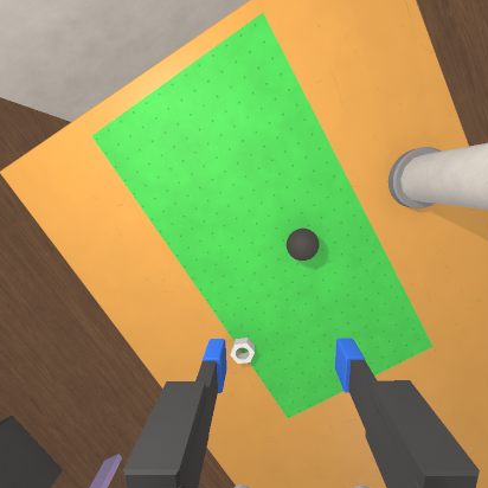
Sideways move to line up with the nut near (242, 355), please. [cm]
left by 4.6
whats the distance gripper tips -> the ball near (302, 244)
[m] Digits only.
0.280
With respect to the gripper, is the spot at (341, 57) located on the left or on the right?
right
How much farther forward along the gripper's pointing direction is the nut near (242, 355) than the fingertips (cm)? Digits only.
31.8
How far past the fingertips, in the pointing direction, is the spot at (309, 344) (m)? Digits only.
0.328
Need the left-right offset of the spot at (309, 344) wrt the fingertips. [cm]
right by 7.7
